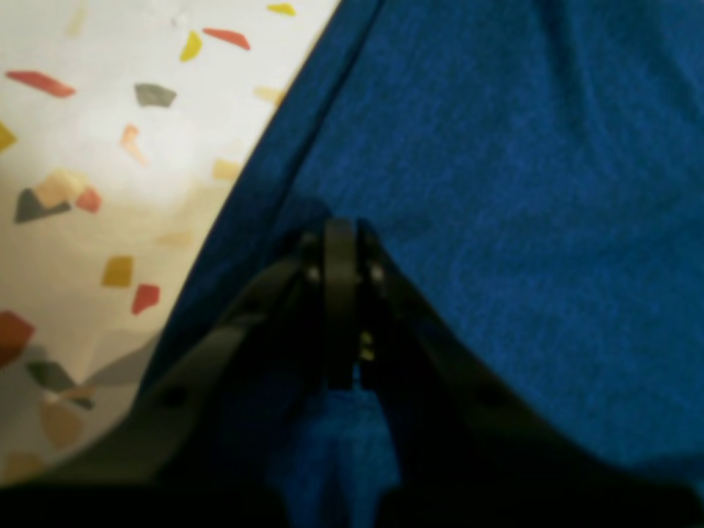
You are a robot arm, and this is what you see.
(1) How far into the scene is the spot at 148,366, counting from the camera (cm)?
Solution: Around 10.1 cm.
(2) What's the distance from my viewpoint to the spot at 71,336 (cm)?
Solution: That's 9.7 cm.
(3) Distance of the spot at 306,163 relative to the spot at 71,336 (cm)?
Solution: Straight line: 7.7 cm.
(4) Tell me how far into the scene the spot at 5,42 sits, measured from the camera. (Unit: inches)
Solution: It's roughly 3.8 in from the lens.
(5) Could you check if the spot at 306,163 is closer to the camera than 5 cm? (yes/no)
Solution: No.
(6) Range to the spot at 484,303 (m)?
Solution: It's about 0.132 m away.
